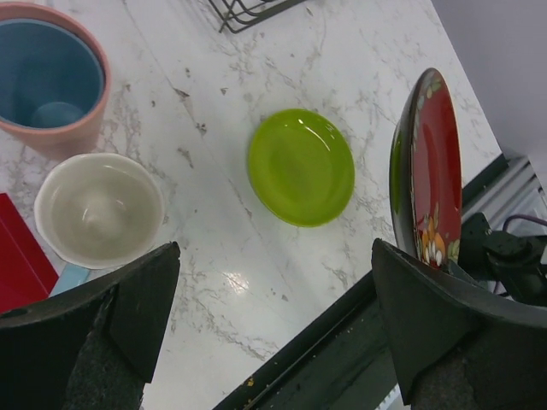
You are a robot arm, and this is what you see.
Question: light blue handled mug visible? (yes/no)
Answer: yes

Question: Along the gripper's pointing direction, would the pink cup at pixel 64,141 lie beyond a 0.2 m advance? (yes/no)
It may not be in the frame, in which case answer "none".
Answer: no

